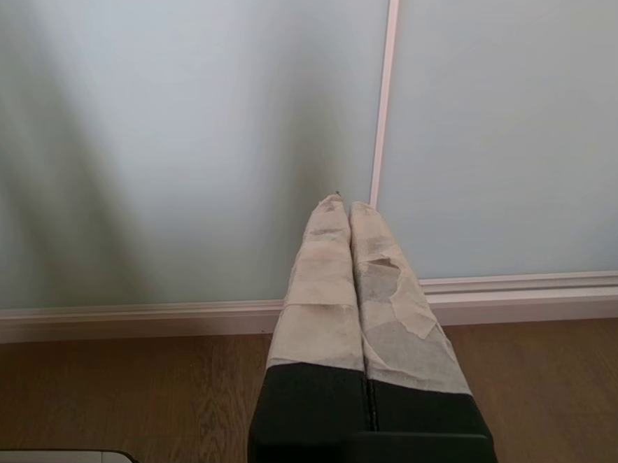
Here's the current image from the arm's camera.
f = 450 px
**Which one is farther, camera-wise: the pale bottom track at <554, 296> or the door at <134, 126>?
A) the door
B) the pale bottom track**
B) the pale bottom track

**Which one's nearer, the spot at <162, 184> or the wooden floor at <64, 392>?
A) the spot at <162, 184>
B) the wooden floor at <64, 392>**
A) the spot at <162, 184>

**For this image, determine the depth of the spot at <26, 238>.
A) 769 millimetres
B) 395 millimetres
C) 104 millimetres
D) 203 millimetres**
A) 769 millimetres

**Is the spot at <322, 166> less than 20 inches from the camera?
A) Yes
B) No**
B) No

